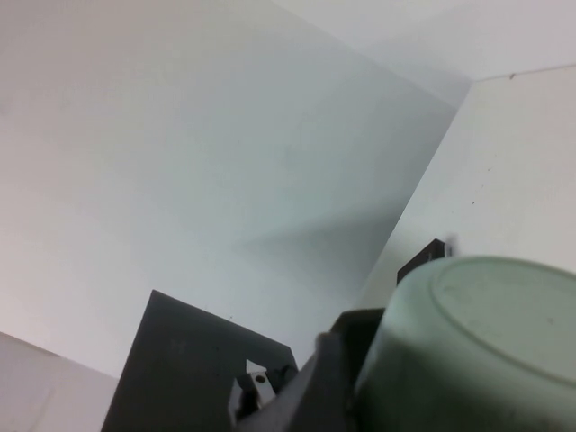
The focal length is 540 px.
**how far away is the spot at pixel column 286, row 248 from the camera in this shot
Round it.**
1.3 meters

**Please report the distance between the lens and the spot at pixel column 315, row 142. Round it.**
1.3 meters

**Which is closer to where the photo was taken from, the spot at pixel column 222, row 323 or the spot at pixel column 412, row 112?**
The spot at pixel column 222, row 323

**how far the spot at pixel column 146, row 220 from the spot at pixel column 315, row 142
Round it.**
0.4 meters

